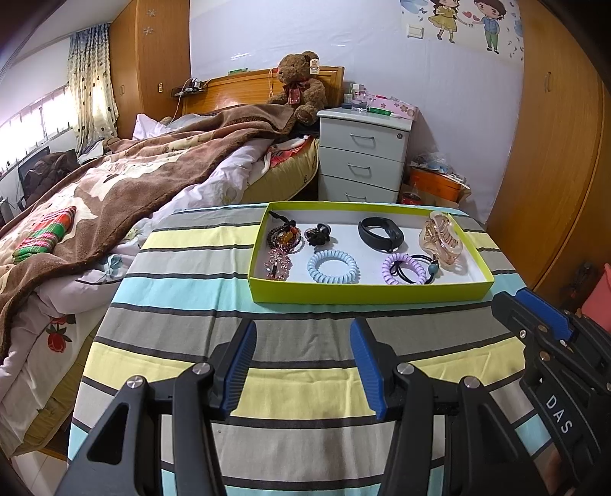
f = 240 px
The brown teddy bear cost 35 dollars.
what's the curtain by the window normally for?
Blocking light and giving privacy
Please determine whether the spot at [149, 229] is closer to the camera than the spot at [178, 410]. (yes/no)
No
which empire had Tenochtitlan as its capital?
Tenochtitlan was the capital of the Aztec Empire.
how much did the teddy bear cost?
The teddy bear cost 35 dollars.
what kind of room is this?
A bedroom
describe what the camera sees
A gripper faces a green-rimmed tray of hair ties and bracelets on a striped cloth, with an unmade bed, a teddy bear and a grey drawer unit behind.
